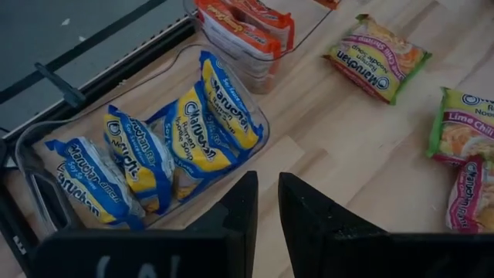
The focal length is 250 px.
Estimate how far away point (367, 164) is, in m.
0.38
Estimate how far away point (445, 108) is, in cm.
37.4
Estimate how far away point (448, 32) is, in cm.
46.8
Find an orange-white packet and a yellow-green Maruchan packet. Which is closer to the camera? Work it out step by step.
Orange-white packet: pixel (255, 12), depth: about 33.3 cm
Yellow-green Maruchan packet: pixel (374, 57), depth: about 39.8 cm
Comparison: 33.3 < 39.8
Answer: orange-white packet
